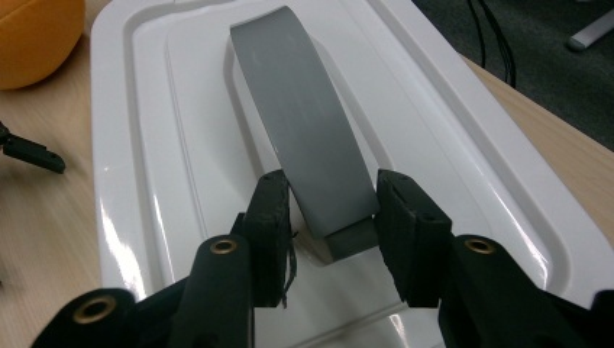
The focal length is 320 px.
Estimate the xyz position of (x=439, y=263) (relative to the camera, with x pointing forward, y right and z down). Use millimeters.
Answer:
(75, 32, 21)

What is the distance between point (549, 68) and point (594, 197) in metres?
1.263

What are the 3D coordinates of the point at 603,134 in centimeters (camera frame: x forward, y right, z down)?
(108.3, 102.7, -13.7)

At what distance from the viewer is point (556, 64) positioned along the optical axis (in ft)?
4.035

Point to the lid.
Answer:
(145, 145)

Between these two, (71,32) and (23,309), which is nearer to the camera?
(23,309)

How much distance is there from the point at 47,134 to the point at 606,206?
0.497 m

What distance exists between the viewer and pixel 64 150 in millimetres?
284

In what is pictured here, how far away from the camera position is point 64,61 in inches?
13.22

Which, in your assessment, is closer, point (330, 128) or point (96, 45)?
point (330, 128)

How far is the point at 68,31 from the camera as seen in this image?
303 mm

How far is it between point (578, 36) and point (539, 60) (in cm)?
18.6

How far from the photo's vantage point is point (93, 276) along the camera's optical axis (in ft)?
0.763

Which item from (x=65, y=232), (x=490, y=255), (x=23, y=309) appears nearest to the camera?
(x=490, y=255)

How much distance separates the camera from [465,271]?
0.062 meters

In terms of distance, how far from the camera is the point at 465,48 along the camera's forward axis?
4.157ft

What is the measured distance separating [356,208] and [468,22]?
156.5cm

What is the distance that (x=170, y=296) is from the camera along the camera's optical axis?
0.211ft
